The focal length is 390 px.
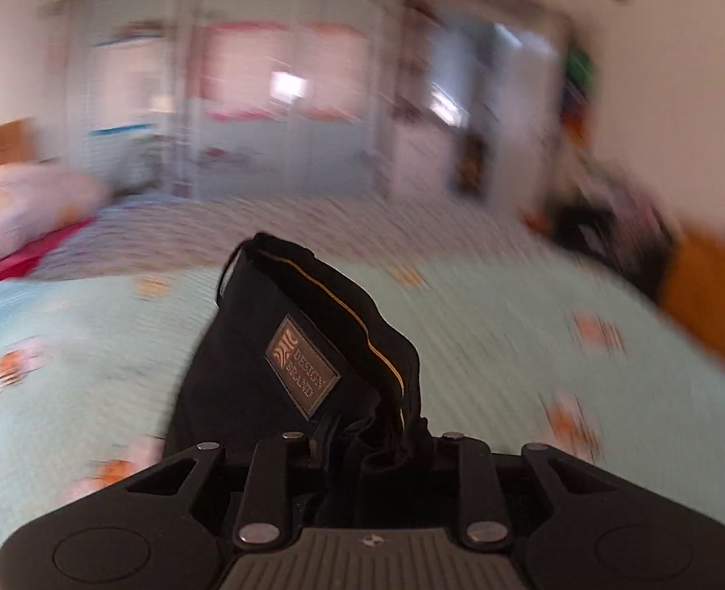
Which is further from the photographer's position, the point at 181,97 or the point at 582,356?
the point at 181,97

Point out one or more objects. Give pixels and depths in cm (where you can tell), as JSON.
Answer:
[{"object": "brown leather label", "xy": [302, 372]}, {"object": "pale wardrobe", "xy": [275, 104], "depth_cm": 203.9}, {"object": "pink floral pillow", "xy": [18, 202]}, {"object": "mint bedspread", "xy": [508, 338], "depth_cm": 63.4}]

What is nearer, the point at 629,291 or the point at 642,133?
the point at 629,291

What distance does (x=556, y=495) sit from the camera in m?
0.06

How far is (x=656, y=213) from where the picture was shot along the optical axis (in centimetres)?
156.0

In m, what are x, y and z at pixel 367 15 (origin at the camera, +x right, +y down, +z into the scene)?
(0.015, -1.708, 1.891)

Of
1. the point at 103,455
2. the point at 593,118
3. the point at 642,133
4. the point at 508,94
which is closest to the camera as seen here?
the point at 103,455

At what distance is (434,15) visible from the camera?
2.07m

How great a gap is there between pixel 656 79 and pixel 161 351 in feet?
8.23

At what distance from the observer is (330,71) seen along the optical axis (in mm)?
2020

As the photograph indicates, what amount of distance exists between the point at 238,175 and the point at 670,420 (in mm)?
2325

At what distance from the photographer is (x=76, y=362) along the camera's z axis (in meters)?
0.50

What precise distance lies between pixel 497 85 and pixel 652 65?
1445 mm

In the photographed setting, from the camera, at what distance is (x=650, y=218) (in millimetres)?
1529

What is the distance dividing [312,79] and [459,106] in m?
1.28

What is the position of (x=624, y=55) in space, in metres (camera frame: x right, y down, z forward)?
(1.571, -1.517, 1.600)

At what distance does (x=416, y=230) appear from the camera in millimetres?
1178

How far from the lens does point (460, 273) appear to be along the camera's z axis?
0.89 m
